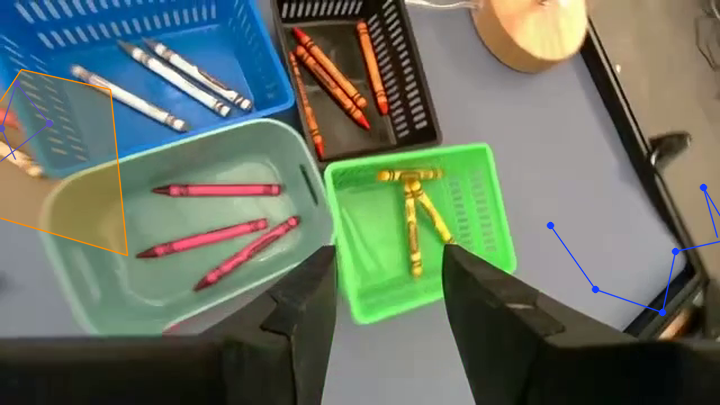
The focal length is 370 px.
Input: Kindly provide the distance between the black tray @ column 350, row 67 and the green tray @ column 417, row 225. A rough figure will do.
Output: approx. 6 inches
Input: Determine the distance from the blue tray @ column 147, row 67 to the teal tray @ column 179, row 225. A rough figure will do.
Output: approx. 5 inches
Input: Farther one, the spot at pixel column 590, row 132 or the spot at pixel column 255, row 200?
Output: the spot at pixel column 590, row 132
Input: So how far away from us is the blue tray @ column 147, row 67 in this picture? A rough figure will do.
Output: approx. 11 inches
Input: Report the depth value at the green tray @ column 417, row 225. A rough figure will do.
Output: approx. 13 inches
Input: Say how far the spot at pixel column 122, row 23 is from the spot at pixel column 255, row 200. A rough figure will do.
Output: approx. 6 inches
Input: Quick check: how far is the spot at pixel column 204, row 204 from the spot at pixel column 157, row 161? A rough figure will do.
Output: approx. 2 inches
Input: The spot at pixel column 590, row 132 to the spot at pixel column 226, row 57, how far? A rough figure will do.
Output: approx. 16 inches
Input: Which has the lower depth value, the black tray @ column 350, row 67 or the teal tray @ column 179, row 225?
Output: the teal tray
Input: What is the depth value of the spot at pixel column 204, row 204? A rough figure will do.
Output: approx. 11 inches
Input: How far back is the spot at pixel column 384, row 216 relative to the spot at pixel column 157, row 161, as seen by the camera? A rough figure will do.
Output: approx. 4 inches
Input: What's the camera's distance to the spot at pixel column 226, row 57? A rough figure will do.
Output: approx. 12 inches
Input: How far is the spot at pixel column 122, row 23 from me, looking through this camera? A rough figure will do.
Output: approx. 10 inches
